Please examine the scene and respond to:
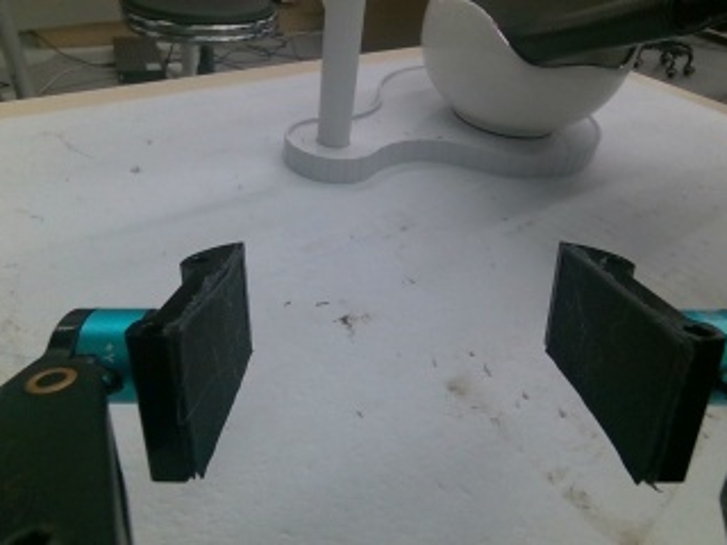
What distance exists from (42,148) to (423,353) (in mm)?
244

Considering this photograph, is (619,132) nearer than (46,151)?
No

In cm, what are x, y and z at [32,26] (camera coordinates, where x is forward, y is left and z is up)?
(140.5, 95.8, 71.5)

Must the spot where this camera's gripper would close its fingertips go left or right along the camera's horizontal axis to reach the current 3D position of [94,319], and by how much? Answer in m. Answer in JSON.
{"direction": "left", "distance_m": 0.053}

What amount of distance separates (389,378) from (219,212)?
0.13 meters

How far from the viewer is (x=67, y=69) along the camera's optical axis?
6.224 feet

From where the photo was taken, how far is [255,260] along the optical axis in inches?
8.90

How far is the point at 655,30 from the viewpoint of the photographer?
0.23 m

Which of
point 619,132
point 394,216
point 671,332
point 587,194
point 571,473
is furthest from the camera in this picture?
point 619,132

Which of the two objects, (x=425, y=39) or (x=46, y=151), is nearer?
(x=46, y=151)

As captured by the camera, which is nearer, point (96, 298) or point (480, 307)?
point (96, 298)

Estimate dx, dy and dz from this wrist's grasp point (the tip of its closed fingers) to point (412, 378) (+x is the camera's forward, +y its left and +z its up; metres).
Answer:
(0.073, -0.010, -0.032)

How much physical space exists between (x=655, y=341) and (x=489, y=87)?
25.4 centimetres

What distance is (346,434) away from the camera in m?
0.16

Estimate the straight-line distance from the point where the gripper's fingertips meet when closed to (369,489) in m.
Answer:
0.07

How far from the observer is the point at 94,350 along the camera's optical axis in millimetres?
78

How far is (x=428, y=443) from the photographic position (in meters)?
0.17

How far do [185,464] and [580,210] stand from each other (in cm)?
28.4

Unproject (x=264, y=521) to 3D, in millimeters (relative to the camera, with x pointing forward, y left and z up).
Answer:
(140, 28, -71)

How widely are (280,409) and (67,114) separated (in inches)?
10.25

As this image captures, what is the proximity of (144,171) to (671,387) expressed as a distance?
0.879 ft

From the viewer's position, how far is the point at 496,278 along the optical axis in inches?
9.38

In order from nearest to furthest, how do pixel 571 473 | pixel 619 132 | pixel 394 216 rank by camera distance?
pixel 571 473 < pixel 394 216 < pixel 619 132

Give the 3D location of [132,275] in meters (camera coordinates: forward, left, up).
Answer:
(0.208, 0.098, -0.001)

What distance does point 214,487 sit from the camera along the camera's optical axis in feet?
0.48

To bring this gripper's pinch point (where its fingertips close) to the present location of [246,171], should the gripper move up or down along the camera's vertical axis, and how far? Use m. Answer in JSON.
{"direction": "up", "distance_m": 0.066}

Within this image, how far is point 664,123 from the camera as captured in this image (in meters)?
0.44
